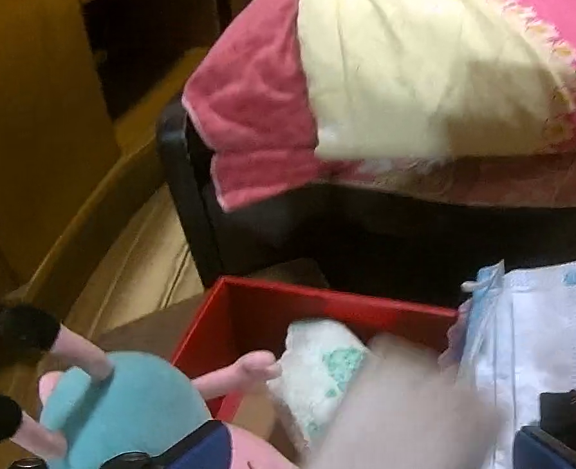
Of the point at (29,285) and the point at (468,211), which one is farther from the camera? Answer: the point at (29,285)
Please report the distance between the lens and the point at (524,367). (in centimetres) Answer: 19.9 centimeters
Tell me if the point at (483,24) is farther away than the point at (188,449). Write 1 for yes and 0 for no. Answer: 1
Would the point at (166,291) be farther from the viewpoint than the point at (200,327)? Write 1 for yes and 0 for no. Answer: 1
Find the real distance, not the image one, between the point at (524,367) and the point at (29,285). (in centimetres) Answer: 67.6 centimeters
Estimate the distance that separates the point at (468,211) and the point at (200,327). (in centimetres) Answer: 22.8 centimeters
